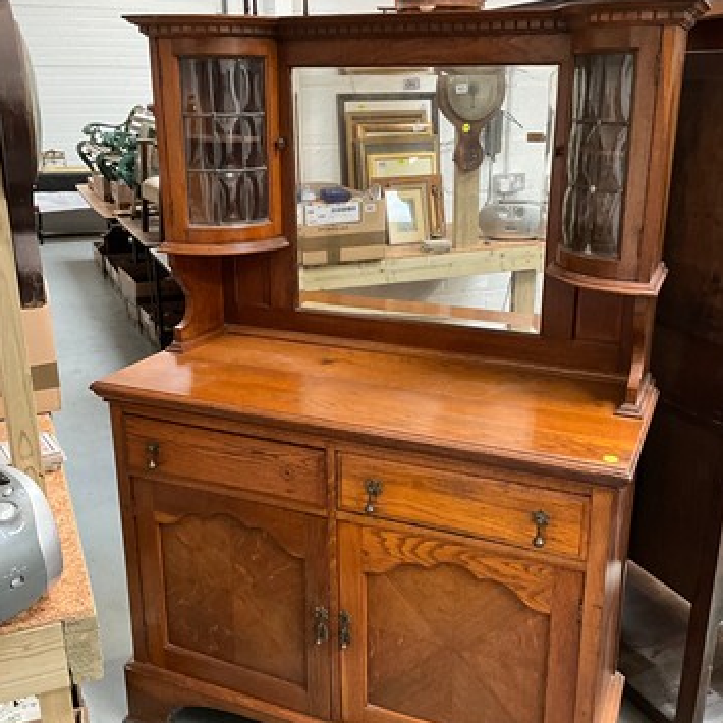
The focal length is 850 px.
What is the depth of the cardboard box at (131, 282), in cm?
526.6
